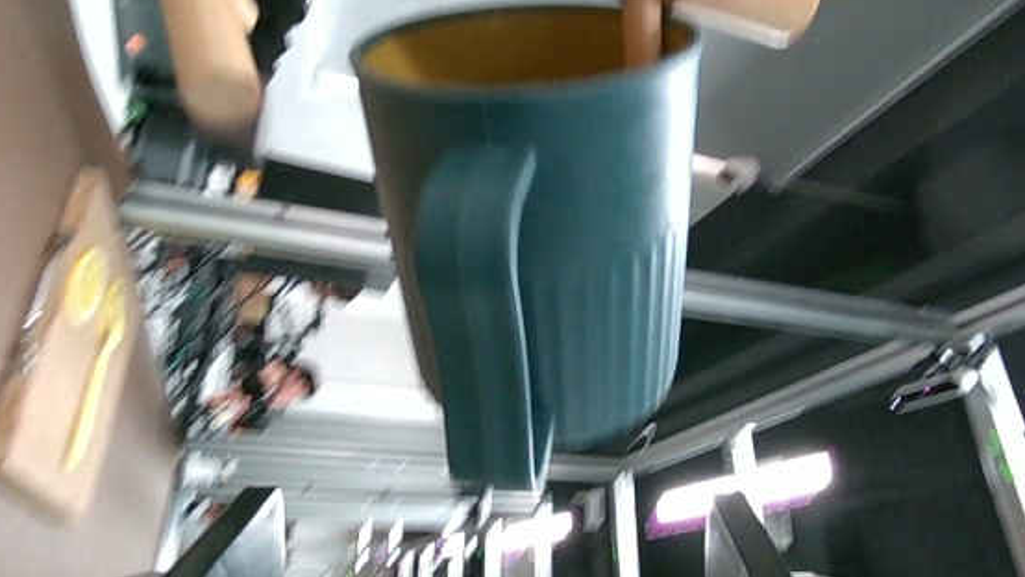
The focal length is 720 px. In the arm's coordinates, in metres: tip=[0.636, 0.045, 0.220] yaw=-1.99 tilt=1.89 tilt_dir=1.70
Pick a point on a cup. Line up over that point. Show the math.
Cup: at (531, 161)
Spot straight below the gripper: (499, 500)
Gap right in the image ≈ 0.047 m
Gap up in the image ≈ -0.062 m (as if seen from straight overhead; perspective puts the point's pixel above the landing spot)
Image right, in the arm's axes = (cos(yaw), sin(yaw)) = (cos(-1.99), sin(-1.99)) = (-0.407, -0.913)
Image up, in the arm's axes = (-sin(yaw), cos(yaw)) = (0.913, -0.407)
Move = gap right * image right + gap up * image up = 0.047 * (-0.407, -0.913) + (-0.062) * (0.913, -0.407) = (-0.076, -0.018) m
Goal = tip + move = (0.636, 0.045) + (-0.076, -0.018) = (0.560, 0.027) m
Length of the move = sqrt((-0.076)^2 + (-0.018)^2) = 0.078 m
Already lined up (within 0.02 m)? 0.078 >= 0.02, so no
